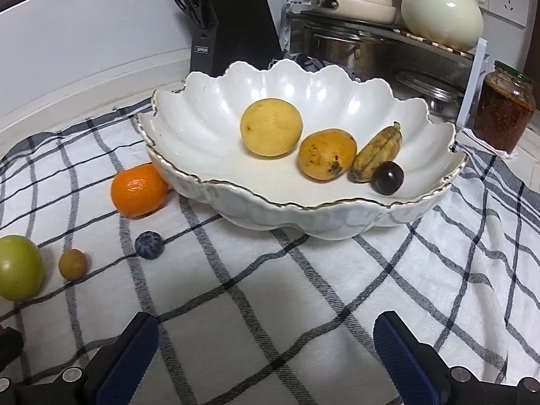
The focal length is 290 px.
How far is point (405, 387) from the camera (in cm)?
7.5
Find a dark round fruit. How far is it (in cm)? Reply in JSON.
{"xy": [389, 176], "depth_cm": 22.1}
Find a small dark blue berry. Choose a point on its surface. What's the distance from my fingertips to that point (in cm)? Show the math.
Where the fingertips would meet: pixel (267, 312), depth ≈ 12.9 cm
Small dark blue berry: pixel (148, 245), depth ≈ 18.9 cm
Forward = object depth − fingertip depth = 18.9 − 12.9 = 6.0 cm
Right of the fingertips ≈ -8.2 cm
Down from the fingertips ≈ -2.8 cm
Distance = √(forward² + right² + down²) = √(6.0² + (-8.2)² + (-2.8)²) = 10.5 cm
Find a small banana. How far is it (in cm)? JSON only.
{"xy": [384, 147], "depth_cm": 24.0}
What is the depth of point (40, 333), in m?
0.14
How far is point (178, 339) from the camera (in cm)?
15.4
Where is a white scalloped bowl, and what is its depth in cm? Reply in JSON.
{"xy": [190, 132], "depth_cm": 27.1}
